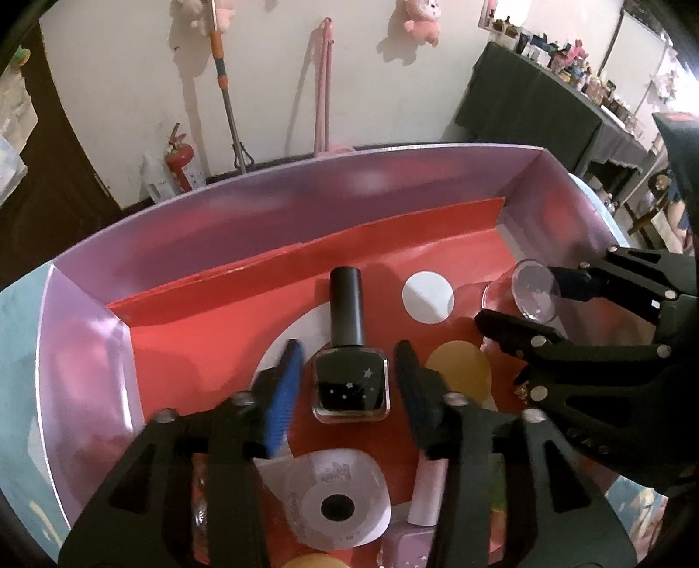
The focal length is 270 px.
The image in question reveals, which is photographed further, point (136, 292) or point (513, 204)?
point (513, 204)

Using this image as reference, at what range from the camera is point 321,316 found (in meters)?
0.140

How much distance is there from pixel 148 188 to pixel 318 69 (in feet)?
2.810

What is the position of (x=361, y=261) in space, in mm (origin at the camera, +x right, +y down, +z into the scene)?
(8, -10, 152)

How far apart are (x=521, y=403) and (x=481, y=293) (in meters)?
0.074

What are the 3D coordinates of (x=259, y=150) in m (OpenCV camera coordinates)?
(-0.383, -0.565, 1.044)

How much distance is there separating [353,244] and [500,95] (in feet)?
4.208

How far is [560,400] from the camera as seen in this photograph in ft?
0.208

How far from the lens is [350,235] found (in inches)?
5.34

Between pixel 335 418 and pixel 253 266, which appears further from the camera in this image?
pixel 253 266

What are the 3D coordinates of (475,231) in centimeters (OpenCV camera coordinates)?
(8.8, -3.2, 16.8)

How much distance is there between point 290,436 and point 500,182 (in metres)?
0.199

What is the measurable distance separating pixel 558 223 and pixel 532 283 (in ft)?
0.244

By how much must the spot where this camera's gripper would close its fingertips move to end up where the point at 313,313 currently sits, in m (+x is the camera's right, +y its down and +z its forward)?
(-0.018, -0.016, 0.010)

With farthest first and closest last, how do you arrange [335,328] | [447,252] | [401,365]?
1. [447,252]
2. [335,328]
3. [401,365]

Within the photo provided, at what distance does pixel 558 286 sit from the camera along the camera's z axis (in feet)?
0.389

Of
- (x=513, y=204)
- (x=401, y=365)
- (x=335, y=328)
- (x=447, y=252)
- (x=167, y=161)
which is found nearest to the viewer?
(x=401, y=365)

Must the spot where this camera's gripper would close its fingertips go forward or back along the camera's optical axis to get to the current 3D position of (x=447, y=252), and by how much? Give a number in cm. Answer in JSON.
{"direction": "forward", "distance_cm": 3.0}

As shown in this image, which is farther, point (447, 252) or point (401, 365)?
point (447, 252)

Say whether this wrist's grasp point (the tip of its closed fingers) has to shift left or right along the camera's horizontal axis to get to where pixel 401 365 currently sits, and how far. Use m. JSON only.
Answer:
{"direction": "right", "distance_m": 0.022}

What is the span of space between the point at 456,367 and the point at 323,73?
1057mm

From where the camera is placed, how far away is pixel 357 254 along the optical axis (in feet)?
0.487

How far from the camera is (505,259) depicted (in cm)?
16.3

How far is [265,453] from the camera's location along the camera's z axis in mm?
61

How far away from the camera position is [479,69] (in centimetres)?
87.8

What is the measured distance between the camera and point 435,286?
15.2cm

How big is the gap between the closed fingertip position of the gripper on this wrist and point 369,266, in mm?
49
